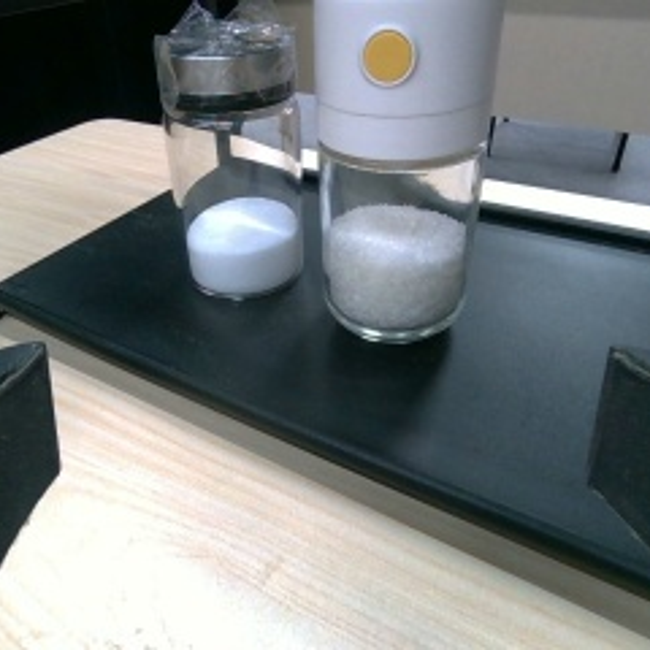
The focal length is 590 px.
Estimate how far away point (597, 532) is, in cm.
17.0
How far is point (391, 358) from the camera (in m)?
0.237
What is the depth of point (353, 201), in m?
0.207
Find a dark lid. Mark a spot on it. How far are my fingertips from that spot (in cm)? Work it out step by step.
Where the fingertips would meet: pixel (313, 370), depth ≈ 11.2 cm
Dark lid: pixel (236, 77), depth ≈ 21.9 cm
Forward = object depth - fingertip depth = 21.9 - 11.2 = 10.7 cm
Right of the fingertips ≈ -2.0 cm
Down from the fingertips ≈ -10.2 cm
Total distance = sqrt(forward^2 + right^2 + down^2) = sqrt(10.7^2 + (-2.0)^2 + (-10.2)^2) = 14.9 cm
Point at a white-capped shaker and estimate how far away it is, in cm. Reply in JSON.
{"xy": [399, 177], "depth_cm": 19.3}
